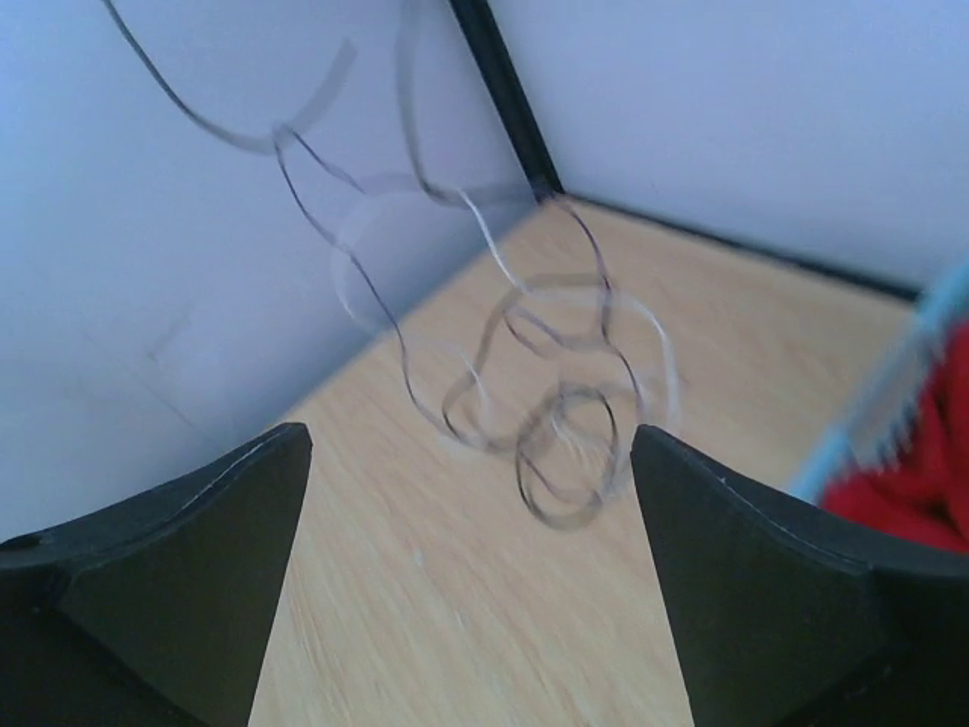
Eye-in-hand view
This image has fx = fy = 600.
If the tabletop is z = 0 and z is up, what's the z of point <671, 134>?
87 mm
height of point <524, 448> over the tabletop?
0 mm
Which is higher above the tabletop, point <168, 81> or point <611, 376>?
point <168, 81>
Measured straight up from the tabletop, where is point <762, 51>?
167 mm
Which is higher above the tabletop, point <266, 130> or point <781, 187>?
point <266, 130>
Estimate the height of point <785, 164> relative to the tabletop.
73 mm
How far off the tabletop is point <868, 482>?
60 mm
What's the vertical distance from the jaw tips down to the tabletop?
268 mm
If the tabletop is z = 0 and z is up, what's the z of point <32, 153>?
336 mm
